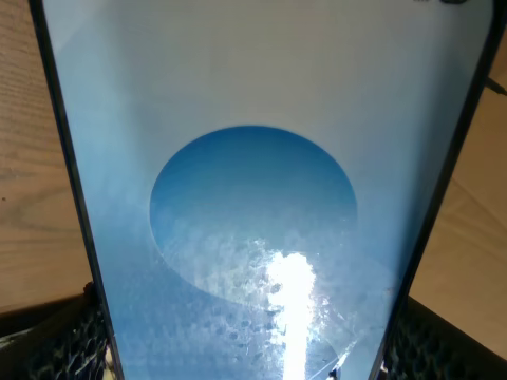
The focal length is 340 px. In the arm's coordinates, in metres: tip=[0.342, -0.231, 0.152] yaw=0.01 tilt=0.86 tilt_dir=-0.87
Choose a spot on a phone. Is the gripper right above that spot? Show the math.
Phone: pixel (264, 116)
Where the gripper would land: (246, 311)
Offset right in the picture: about 0.019 m
Offset up in the picture: about 0.048 m
Picture right, in the arm's axes = (cos(yaw), sin(yaw)) = (cos(0.01), sin(0.01)) = (1.000, 0.010)
Picture up, in the arm's axes = (-sin(yaw), cos(yaw)) = (-0.010, 1.000)
Move = offset right * picture right + offset up * picture up = 0.019 * (1.000, 0.010) + 0.048 * (-0.010, 1.000) = (0.019, 0.048) m
Target = tip + move = (0.342, -0.231) + (0.019, 0.048) = (0.361, -0.183) m
Length of the move = sqrt(0.019^2 + 0.048^2) = 0.052 m
Lined up (within 0.02 m)? 0.052 >= 0.02, so no
